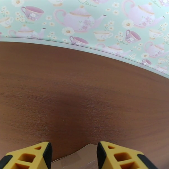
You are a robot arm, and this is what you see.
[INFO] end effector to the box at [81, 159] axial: 3.6 in
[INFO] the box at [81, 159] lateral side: Right
